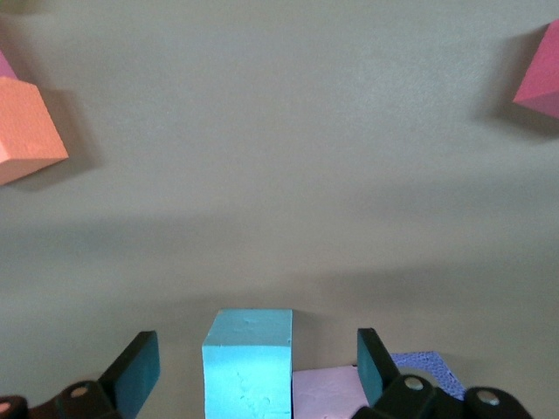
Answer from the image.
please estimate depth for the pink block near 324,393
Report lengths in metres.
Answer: 0.264
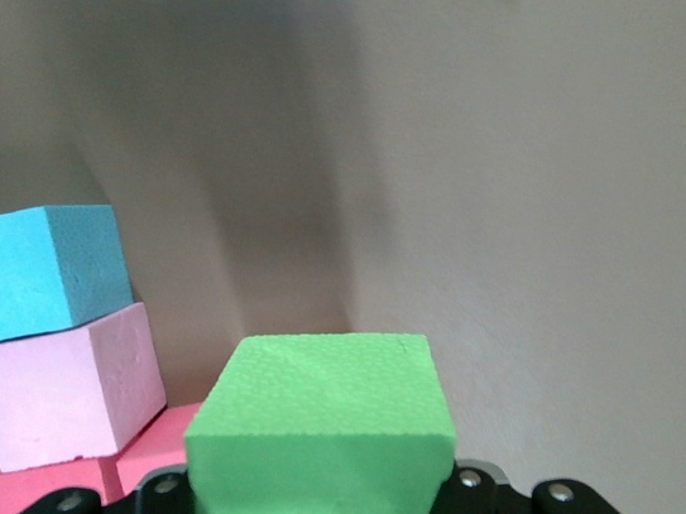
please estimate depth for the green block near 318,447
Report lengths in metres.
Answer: 0.104
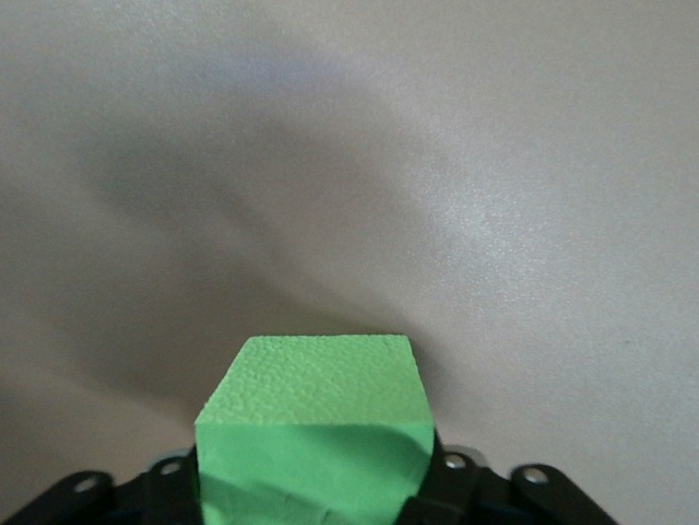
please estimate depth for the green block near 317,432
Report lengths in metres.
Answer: 0.103
